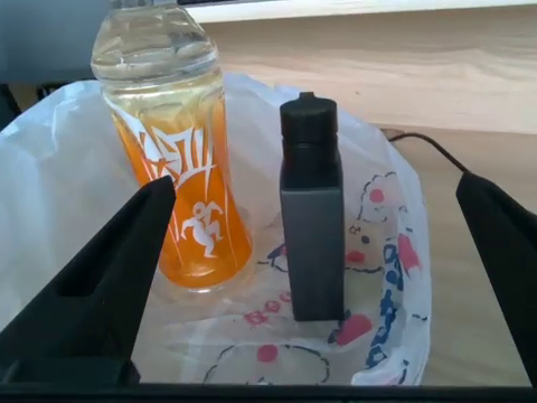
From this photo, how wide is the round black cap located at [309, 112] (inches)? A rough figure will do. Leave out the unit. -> 1
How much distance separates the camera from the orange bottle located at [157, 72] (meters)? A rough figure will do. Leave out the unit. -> 0.18
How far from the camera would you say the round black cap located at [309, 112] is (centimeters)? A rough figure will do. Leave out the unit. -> 19
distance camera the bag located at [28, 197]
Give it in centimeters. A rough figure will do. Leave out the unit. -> 21
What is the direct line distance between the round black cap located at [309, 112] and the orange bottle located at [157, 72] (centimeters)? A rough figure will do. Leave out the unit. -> 8
